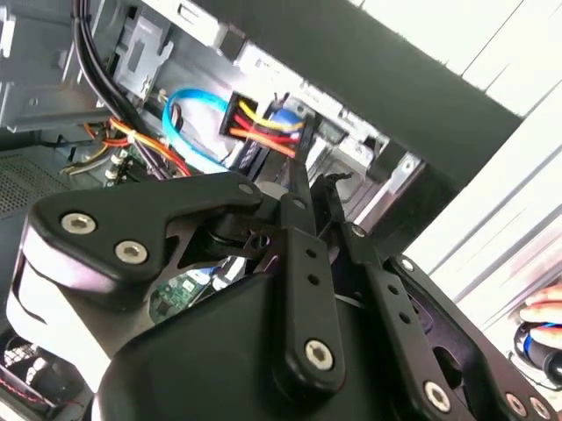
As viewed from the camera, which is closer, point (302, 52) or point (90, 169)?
point (302, 52)

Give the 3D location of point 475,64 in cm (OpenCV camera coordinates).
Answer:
(16.2, -11.9, 28.5)

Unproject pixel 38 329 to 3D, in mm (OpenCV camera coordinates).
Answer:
(-54, 27, 76)

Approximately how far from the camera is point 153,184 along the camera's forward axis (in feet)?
0.299

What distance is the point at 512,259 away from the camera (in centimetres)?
32.4

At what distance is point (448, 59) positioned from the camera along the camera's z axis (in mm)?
289

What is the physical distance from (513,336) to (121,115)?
418mm

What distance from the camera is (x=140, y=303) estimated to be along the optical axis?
0.071m

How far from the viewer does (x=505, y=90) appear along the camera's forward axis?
285mm

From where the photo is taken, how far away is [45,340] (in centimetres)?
7.6

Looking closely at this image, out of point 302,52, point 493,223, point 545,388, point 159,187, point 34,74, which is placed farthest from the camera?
point 545,388

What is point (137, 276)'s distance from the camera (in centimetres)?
6.6

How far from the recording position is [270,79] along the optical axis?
164mm

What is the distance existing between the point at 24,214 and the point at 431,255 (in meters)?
0.393

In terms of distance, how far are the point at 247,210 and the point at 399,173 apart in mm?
88

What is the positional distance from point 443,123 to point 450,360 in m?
0.095

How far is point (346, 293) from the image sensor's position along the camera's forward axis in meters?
0.106

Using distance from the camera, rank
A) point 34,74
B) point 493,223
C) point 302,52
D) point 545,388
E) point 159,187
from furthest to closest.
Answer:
point 545,388
point 493,223
point 34,74
point 302,52
point 159,187

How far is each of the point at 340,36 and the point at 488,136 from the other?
0.245ft

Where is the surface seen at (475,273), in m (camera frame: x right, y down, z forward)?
(0.191, 0.063, 0.337)

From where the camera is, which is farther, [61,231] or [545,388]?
[545,388]

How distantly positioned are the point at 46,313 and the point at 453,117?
154 mm

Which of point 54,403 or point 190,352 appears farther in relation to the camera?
point 54,403
